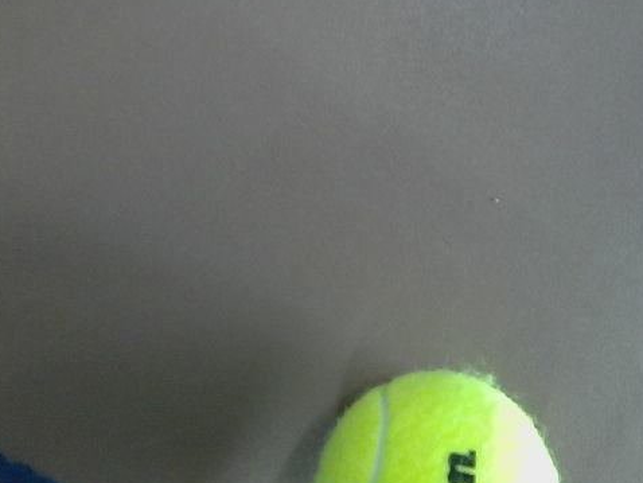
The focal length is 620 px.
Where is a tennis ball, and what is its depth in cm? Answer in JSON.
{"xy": [439, 440], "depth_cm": 15.7}
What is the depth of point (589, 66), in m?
0.217
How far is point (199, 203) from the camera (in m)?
0.202
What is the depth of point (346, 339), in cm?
20.7
